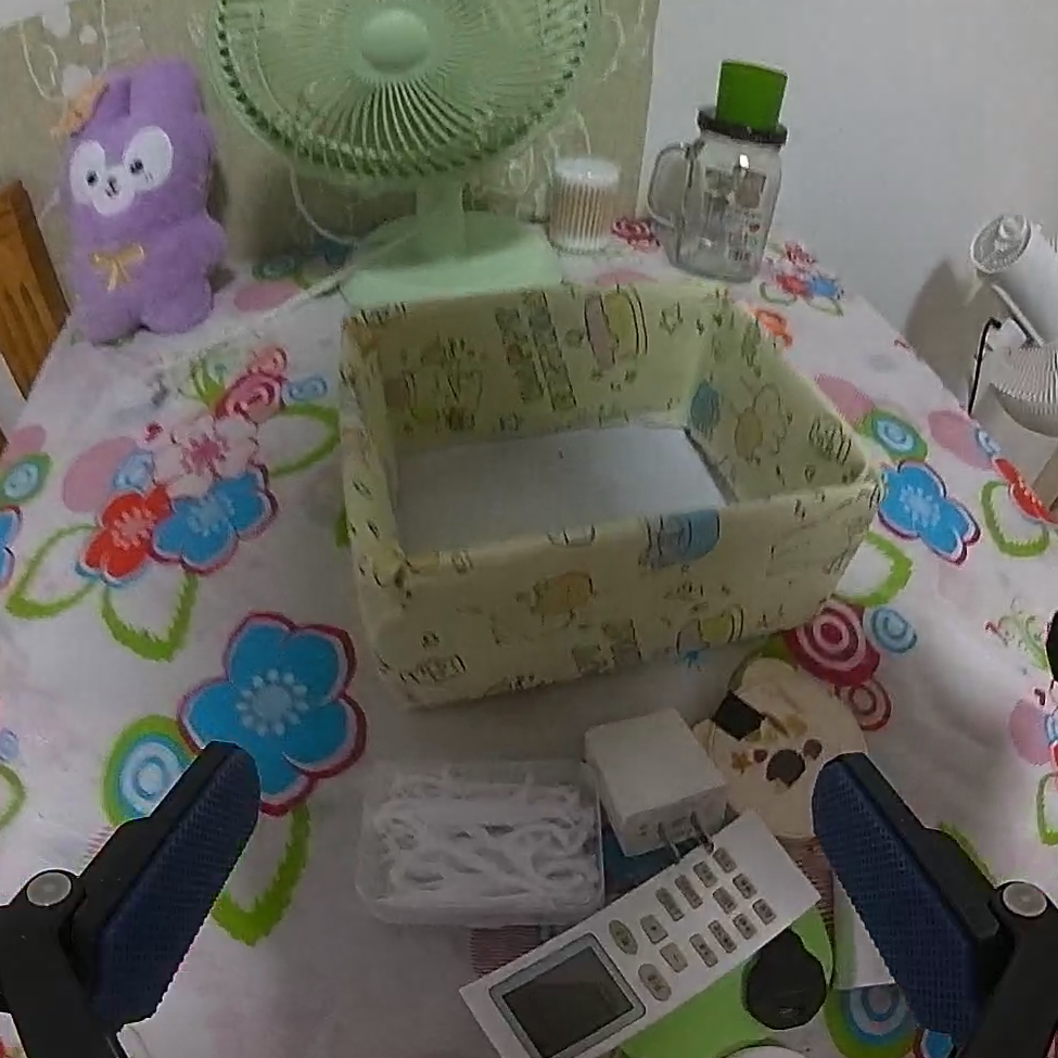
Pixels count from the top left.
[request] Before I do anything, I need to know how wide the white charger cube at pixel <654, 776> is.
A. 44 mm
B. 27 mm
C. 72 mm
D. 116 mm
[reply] A
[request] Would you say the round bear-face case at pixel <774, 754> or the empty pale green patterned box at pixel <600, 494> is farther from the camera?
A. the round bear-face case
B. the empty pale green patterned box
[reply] B
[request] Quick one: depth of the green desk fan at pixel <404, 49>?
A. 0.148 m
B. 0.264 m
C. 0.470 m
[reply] B
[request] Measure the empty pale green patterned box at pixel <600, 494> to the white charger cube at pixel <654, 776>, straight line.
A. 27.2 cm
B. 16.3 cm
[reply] B
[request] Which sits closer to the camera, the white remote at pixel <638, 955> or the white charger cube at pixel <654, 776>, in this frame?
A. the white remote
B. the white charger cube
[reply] A
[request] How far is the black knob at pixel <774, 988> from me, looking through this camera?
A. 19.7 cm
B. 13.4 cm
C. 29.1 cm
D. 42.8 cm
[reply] A
